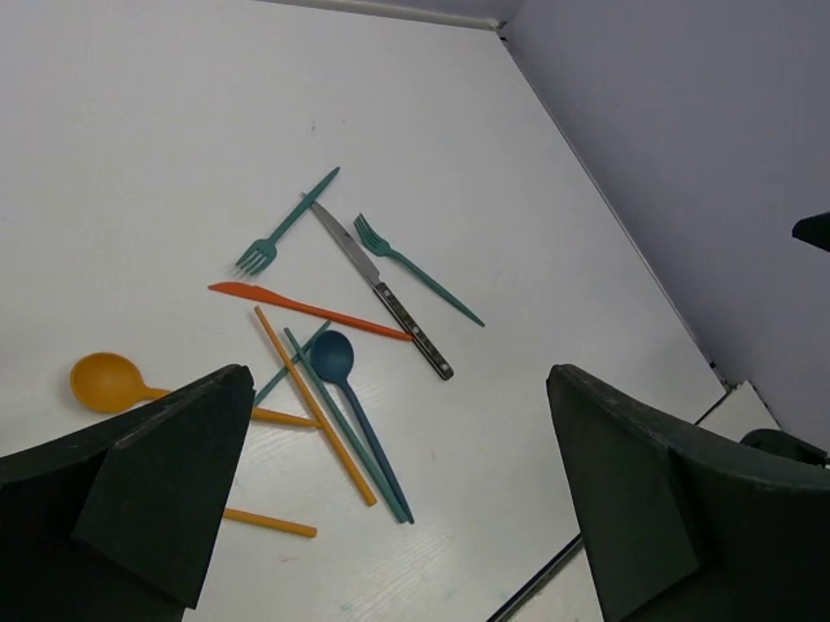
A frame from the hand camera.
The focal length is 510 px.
Lateral offset direction of the thin dark grey knife at pixel (346, 242) relative to the TCP: left or right? Reply in plain English.
Answer: Should be left.
With respect to the gripper, is the orange knife at pixel (243, 290) located on the left or on the right? Reply in plain English.
Answer: Left.
In this image, is the blue spoon at pixel (332, 353) less than 14 centimetres from the tips of the fingers? Yes or no?
Answer: No.
How far forward, along the gripper's axis, is the orange spoon at pixel (105, 381) from the tips of the jaws? Reply in plain English.
Answer: That'd be 9.9 centimetres.
how far forward along the approach axis is the teal fork at pixel (379, 246) relative to the finger tips
Reply in plain English.
Answer: Still 30.4 centimetres.
